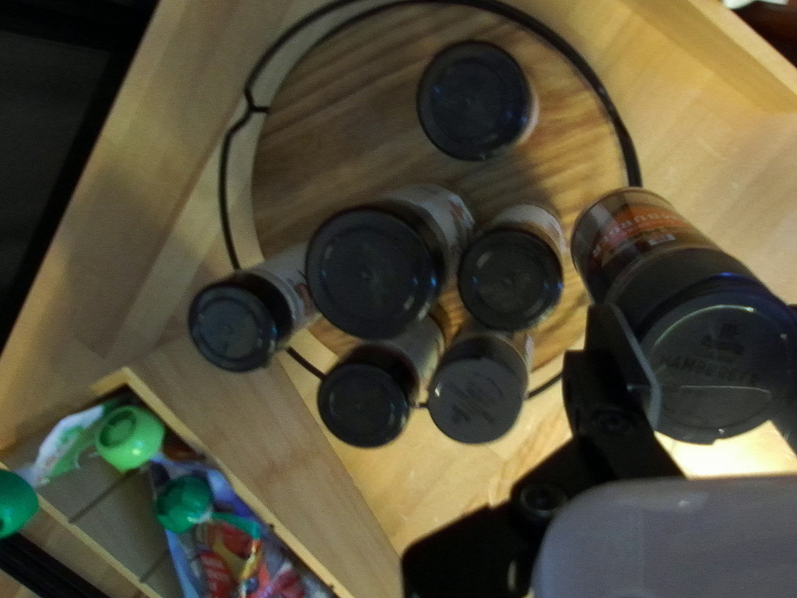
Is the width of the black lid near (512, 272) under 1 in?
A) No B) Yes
A
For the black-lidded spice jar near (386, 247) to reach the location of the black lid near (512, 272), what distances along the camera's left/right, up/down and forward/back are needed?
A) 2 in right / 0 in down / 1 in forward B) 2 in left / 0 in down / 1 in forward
A
